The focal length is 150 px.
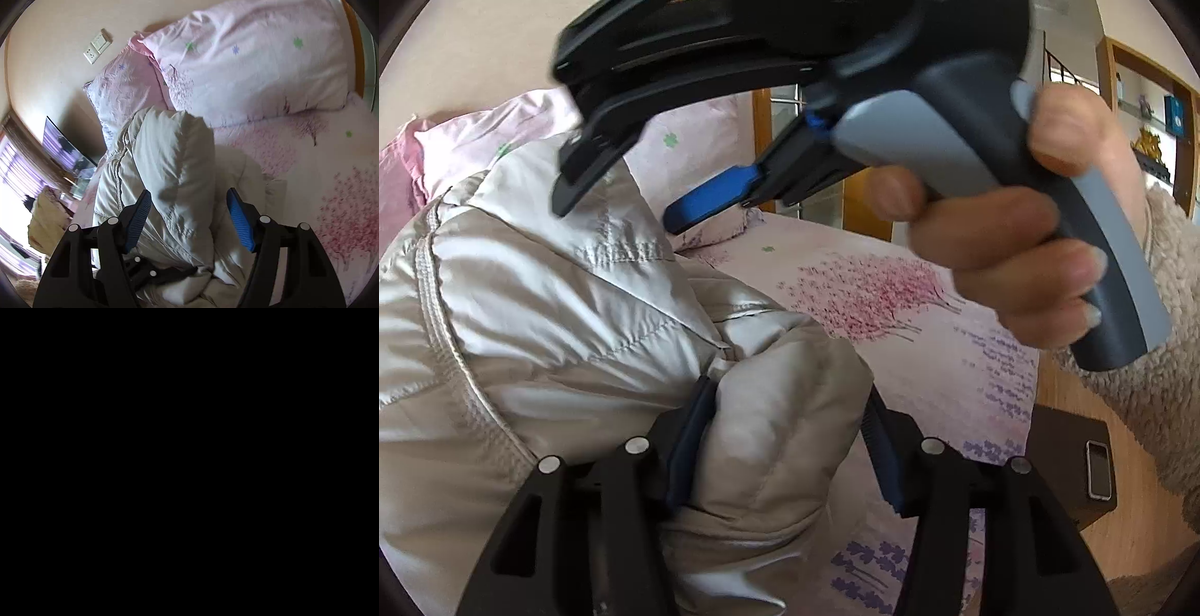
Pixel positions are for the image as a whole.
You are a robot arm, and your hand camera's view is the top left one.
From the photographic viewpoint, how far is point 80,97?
0.58m

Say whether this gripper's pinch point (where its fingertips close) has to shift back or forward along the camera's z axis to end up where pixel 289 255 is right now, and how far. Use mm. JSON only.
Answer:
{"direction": "back", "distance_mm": 77}

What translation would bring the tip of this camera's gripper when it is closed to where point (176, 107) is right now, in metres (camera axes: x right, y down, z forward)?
(-0.041, -0.190, 0.319)

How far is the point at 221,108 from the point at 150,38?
0.916ft

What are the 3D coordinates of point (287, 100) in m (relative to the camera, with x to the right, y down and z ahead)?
(0.237, -0.132, 0.274)

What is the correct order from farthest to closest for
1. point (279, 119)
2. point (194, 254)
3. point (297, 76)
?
point (279, 119) → point (297, 76) → point (194, 254)

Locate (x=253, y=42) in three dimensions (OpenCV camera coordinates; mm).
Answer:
(129, -223, 201)

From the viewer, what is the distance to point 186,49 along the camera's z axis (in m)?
0.28

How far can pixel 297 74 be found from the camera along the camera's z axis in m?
0.21

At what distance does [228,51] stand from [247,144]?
219 mm

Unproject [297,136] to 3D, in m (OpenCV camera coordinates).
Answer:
(0.245, -0.041, 0.258)

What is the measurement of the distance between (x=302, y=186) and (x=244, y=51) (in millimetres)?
282

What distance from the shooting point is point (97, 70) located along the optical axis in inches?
18.11

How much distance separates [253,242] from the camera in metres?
0.06

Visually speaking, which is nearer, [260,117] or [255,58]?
[255,58]

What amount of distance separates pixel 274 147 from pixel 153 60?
1.432 ft

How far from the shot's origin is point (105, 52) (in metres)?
0.40

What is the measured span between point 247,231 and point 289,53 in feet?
1.03

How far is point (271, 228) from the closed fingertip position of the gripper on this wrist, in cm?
8.0

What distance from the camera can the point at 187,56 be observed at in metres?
0.30

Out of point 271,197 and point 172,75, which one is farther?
point 172,75

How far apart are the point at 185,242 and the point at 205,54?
0.35 meters

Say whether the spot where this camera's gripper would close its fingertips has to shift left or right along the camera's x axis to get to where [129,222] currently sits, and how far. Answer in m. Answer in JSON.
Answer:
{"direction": "left", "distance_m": 0.036}

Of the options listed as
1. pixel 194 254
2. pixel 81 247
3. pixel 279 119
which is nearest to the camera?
pixel 81 247

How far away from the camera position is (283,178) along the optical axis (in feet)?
0.72

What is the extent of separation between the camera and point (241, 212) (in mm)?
84

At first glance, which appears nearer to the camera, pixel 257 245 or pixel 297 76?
pixel 257 245
